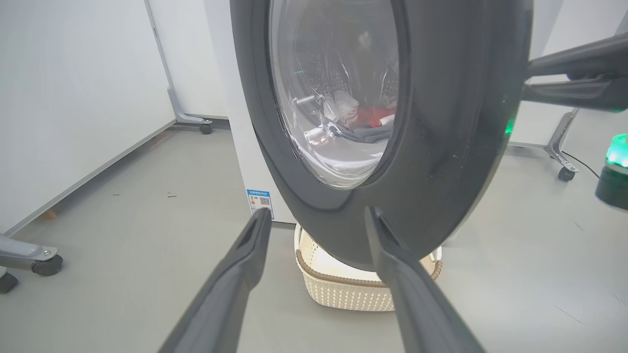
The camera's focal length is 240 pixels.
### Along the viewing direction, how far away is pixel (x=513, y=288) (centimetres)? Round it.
Pixel (x=513, y=288) sits about 53 centimetres away.

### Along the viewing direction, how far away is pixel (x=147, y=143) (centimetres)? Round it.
Pixel (x=147, y=143) sits about 116 centimetres away.

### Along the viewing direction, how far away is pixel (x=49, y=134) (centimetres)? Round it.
Pixel (x=49, y=134) sits about 68 centimetres away.

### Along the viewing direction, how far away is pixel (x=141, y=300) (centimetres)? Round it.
Pixel (x=141, y=300) sits about 52 centimetres away.

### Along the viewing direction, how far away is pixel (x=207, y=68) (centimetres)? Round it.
Pixel (x=207, y=68) sits about 108 centimetres away.

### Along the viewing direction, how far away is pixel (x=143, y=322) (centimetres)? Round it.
Pixel (x=143, y=322) sits about 48 centimetres away.

